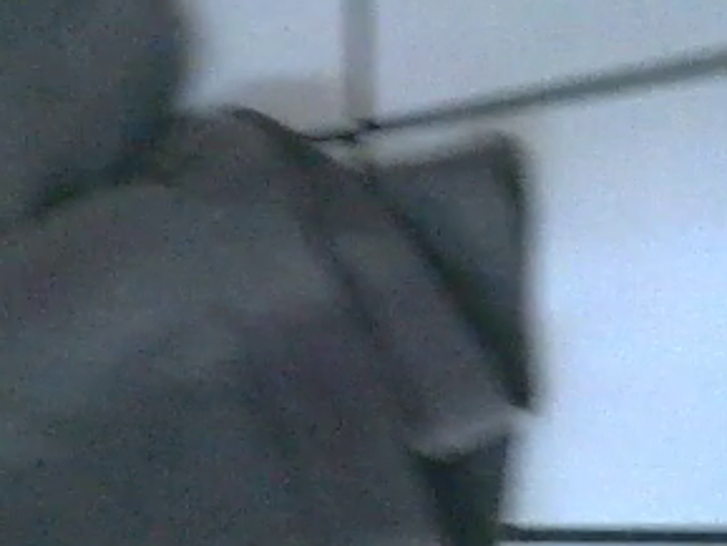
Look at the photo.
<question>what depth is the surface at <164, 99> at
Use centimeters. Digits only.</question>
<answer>28.1</answer>
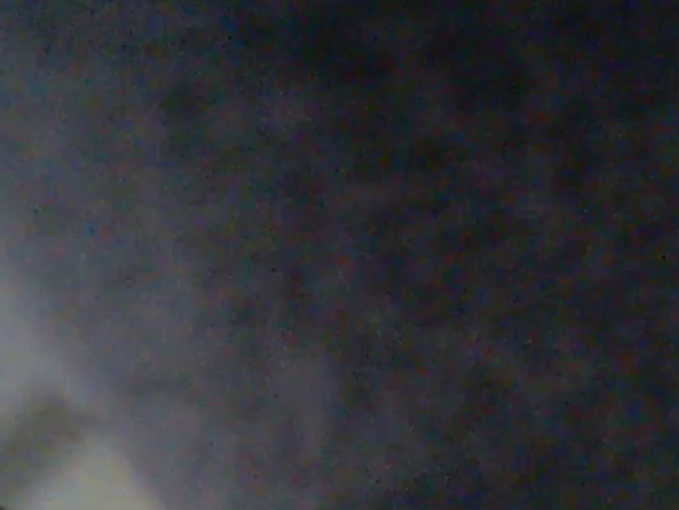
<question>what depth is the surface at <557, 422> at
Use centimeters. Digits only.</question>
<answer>5.3</answer>
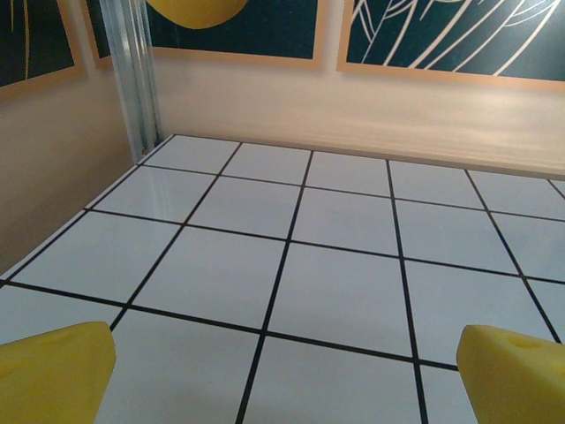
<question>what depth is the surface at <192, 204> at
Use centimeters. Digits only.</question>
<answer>35.7</answer>
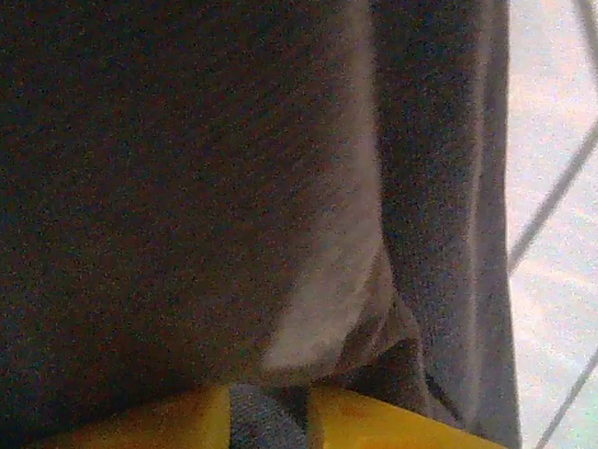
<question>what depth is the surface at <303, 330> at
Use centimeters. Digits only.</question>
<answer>8.9</answer>
